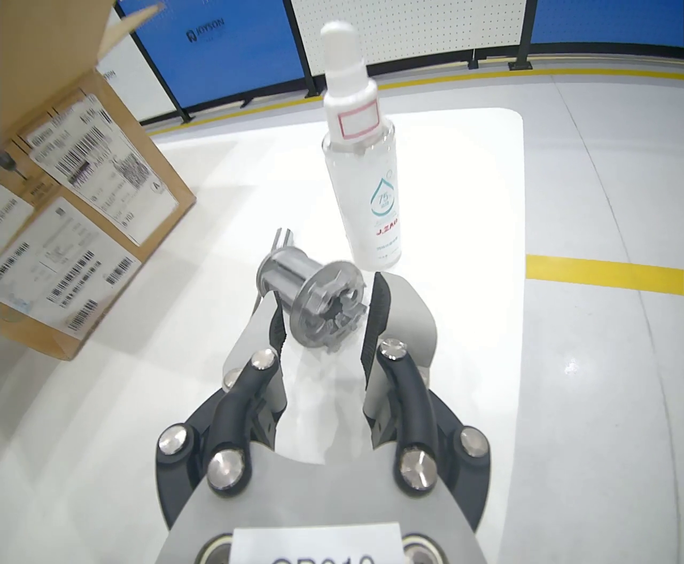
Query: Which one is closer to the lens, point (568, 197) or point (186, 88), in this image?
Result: point (568, 197)
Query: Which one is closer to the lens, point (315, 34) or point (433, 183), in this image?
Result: point (433, 183)
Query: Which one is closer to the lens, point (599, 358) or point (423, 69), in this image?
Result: point (599, 358)
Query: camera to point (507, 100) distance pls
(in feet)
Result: 4.3
